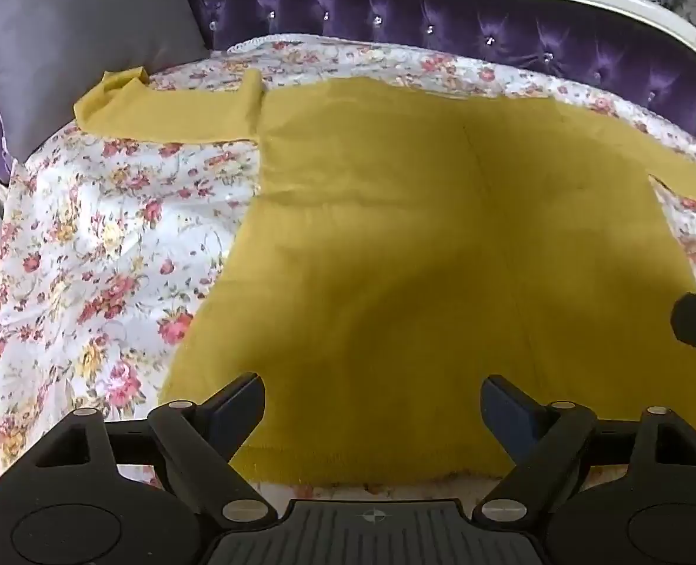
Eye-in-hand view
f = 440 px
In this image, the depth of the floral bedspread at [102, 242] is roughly 358 millimetres.
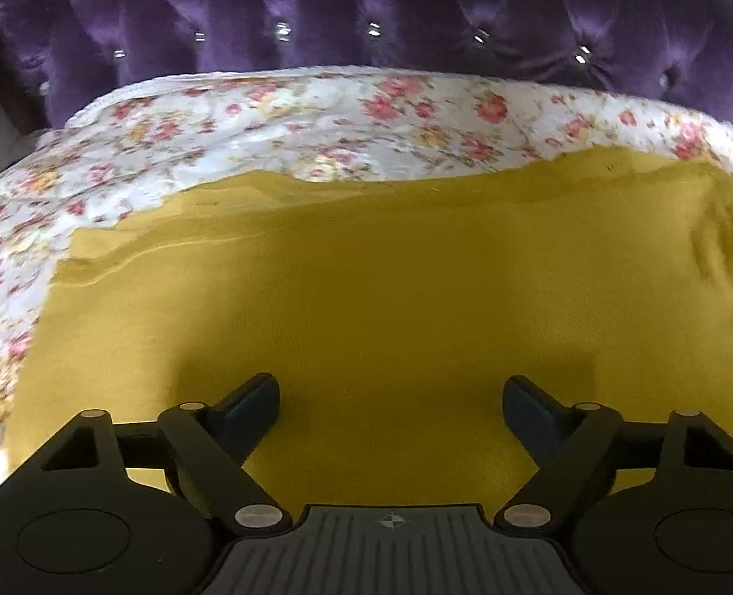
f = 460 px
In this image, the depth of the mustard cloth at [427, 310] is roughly 189 millimetres.
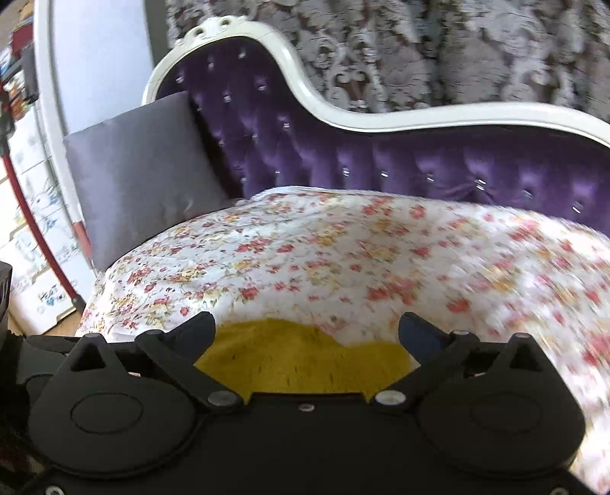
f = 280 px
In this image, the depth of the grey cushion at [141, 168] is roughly 548 millimetres.
